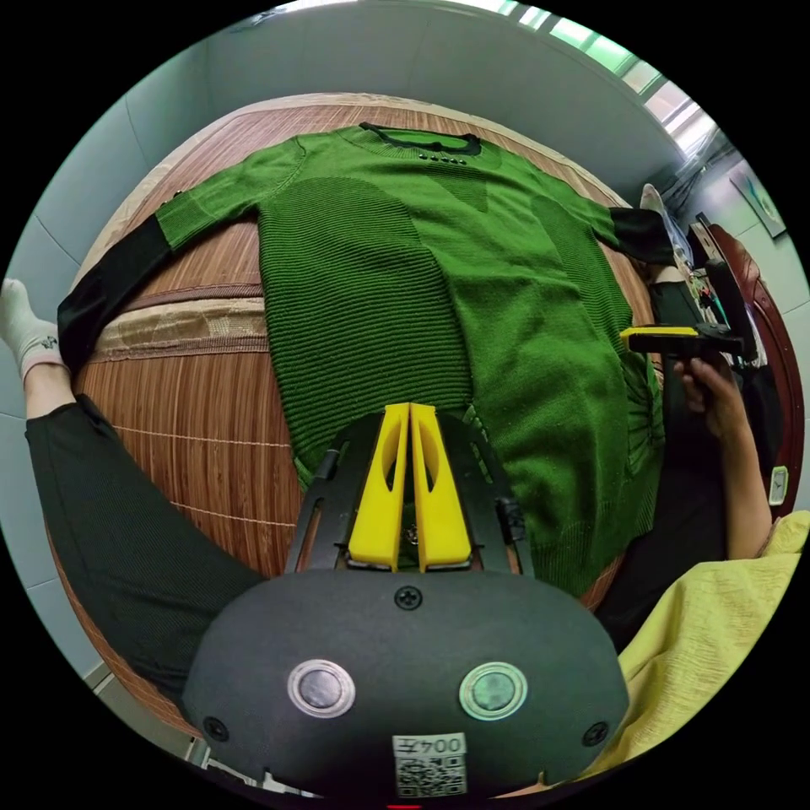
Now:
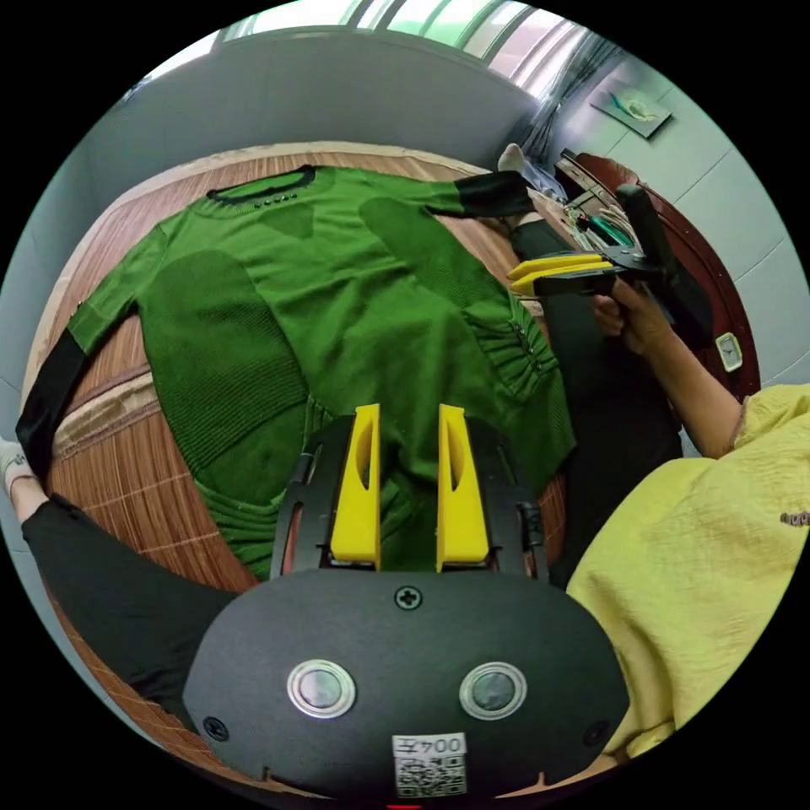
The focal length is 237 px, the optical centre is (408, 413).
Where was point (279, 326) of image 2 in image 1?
[453, 307]
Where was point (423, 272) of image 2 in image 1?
[589, 303]
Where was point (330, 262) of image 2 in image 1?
[508, 252]
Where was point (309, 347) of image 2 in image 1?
[483, 346]
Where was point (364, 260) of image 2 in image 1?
[540, 264]
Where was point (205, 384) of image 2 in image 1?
[342, 342]
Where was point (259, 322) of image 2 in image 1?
[427, 291]
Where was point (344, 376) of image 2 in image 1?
[513, 396]
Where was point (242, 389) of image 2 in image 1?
[393, 367]
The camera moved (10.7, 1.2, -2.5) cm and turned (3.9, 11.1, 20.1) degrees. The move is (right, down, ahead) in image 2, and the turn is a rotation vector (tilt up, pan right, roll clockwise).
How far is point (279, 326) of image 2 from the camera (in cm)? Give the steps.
Match in image 1: (453, 307)
Lens distortion: too large to triangulate
Depth ≈ 22.2 cm
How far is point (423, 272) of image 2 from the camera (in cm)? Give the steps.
Match in image 1: (589, 303)
Lens distortion: too large to triangulate
Depth ≈ 31.5 cm
